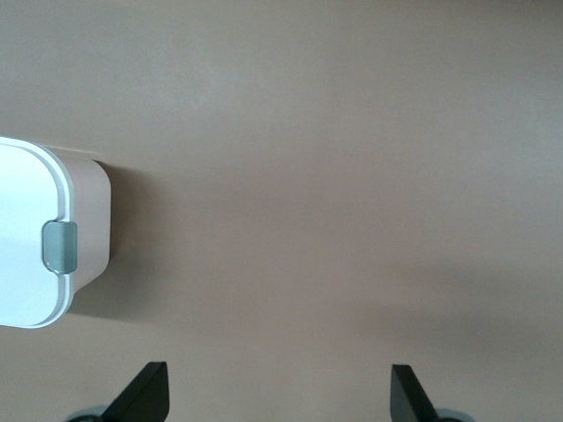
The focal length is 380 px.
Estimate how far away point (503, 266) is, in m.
0.586
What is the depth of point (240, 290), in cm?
61.8
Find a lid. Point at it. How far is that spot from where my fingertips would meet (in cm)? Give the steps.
Where the fingertips would meet: pixel (284, 374), depth ≈ 16.4 cm
Lid: pixel (35, 234), depth ≈ 44.9 cm
Ahead = object depth - fingertip depth = 44.9 - 16.4 = 28.5 cm
Right of the fingertips ≈ -31.6 cm
Down from the fingertips ≈ -6.2 cm
Straight-line distance = √(ahead² + right² + down²) = √(28.5² + (-31.6)² + (-6.2)²) = 43.0 cm
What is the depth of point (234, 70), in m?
0.549
